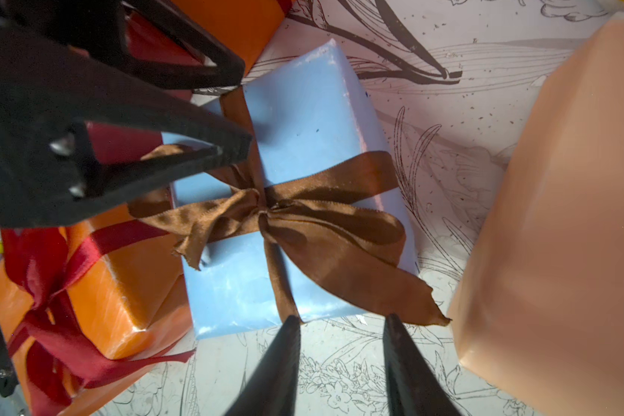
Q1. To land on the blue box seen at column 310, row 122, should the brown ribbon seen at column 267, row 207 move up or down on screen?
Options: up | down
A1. up

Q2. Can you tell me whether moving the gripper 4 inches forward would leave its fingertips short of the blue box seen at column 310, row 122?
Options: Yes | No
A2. No

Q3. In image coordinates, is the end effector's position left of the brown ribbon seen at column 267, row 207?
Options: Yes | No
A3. No

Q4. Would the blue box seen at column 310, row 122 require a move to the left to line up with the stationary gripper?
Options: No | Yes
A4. No

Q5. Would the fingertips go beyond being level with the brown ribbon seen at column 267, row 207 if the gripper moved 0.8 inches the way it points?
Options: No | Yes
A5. No

